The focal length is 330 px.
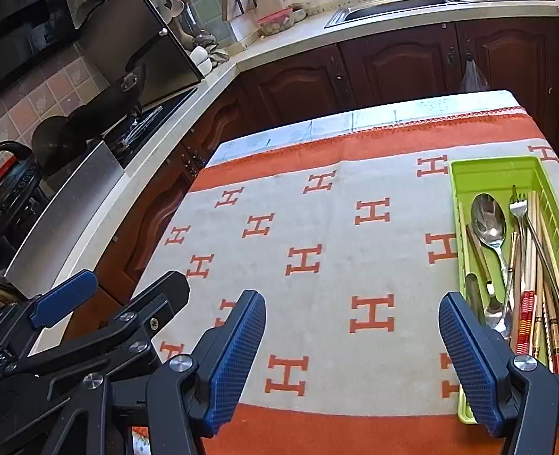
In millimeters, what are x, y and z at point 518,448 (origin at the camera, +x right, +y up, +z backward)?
(42, -44, -39)

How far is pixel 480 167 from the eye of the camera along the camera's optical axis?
0.334 meters

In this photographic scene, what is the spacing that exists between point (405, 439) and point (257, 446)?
14.2 cm

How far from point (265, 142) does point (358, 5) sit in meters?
0.960

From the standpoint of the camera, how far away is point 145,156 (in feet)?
2.134

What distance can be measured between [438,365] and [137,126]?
0.900 meters

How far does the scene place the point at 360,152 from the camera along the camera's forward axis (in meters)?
0.504

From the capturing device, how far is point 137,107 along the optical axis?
85.7 centimetres

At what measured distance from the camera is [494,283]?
0.883 feet

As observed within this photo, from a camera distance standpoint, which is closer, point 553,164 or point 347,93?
point 553,164

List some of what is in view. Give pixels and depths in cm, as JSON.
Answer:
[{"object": "spoon", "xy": [489, 220], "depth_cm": 30.1}, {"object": "fork", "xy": [518, 207], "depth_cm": 29.3}, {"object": "green slotted tray", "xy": [492, 172], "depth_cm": 33.0}, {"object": "cloth-covered table", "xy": [338, 279], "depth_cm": 36.4}]

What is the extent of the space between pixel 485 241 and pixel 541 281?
78 millimetres

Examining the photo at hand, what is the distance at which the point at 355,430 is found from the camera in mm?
246

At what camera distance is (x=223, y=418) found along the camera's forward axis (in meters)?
0.073

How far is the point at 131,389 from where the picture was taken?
0.246 ft

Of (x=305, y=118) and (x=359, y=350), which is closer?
(x=359, y=350)

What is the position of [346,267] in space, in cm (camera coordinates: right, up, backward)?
(7.6, -4.7, -36.9)
